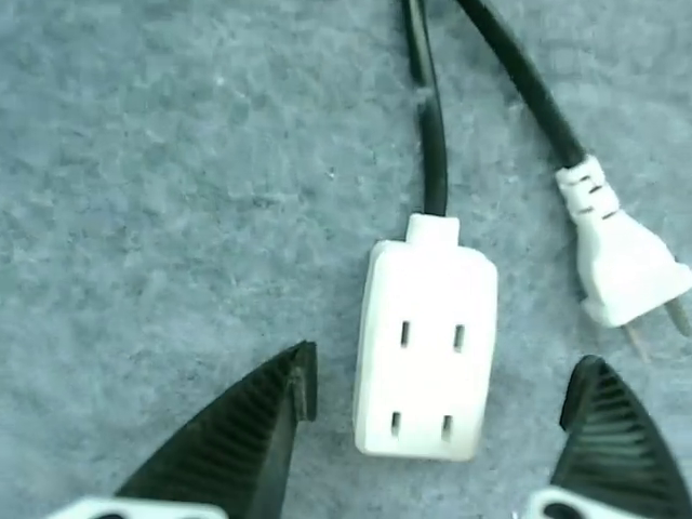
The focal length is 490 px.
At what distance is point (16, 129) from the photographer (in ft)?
0.378

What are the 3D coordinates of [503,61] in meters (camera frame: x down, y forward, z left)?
(-0.046, 0.113, -0.033)

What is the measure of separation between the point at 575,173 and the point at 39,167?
0.130 m

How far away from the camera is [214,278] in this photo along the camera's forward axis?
0.129 metres

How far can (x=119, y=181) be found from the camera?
4.72 inches

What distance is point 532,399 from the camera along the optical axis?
144 mm

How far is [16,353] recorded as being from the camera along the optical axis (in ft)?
0.435

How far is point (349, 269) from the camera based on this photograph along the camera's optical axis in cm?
13.0

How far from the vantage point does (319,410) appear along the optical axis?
0.468ft

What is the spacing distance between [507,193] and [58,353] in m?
0.127

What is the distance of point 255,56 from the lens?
11.4 cm

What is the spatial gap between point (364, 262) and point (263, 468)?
60mm

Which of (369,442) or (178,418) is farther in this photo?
(178,418)

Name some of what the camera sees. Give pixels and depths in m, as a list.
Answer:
- plug (625, 265): 0.122 m
- outlet socket (426, 346): 0.115 m

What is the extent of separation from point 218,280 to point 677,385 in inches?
5.34

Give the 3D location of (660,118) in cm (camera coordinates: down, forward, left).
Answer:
(-3.5, 12.2, -7.5)

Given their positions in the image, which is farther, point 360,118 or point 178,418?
point 178,418
